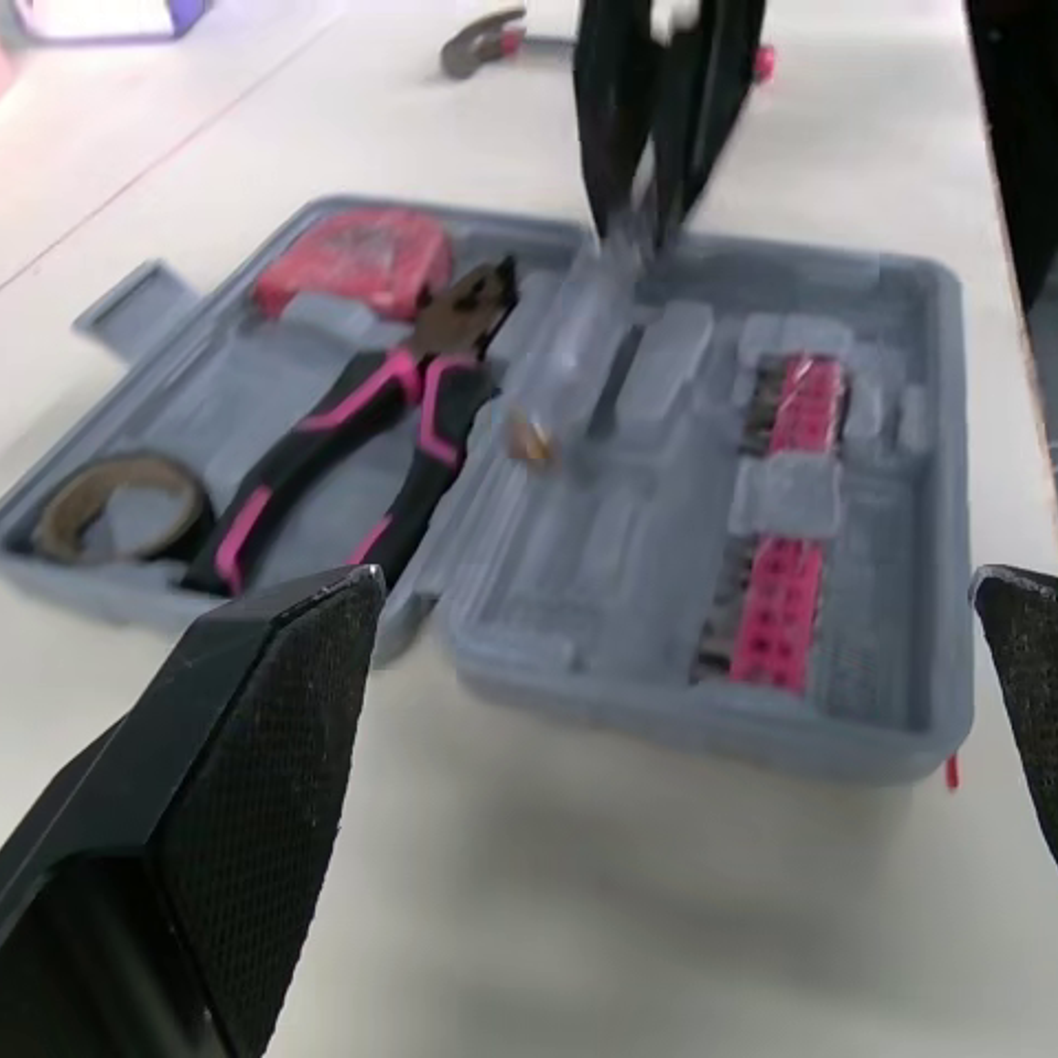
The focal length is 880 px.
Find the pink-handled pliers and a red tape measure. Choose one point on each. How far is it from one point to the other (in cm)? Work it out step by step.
Pink-handled pliers: at (444, 413), depth ≈ 25.4 cm
Red tape measure: at (355, 254), depth ≈ 31.1 cm
Gap across the image ≈ 7.7 cm
Depth gap = 31.1 − 25.4 = 5.7 cm
Distance = √(gap across the image² + depth gap²) = √(7.7² + 5.7²) = 9.6 cm
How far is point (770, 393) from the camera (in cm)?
26.0
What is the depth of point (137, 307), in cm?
28.2
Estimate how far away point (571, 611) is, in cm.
21.1
